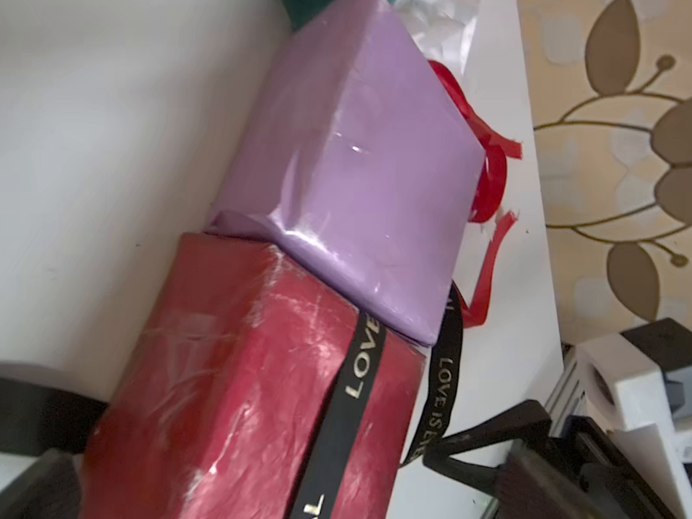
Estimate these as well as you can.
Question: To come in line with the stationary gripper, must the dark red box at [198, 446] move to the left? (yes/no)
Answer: no

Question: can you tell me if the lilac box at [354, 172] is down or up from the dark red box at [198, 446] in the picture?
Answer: up

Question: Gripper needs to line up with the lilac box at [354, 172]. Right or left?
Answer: right

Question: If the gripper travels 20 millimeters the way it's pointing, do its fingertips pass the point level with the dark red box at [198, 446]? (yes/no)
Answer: no

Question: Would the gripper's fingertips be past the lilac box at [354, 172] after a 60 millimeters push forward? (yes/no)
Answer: no

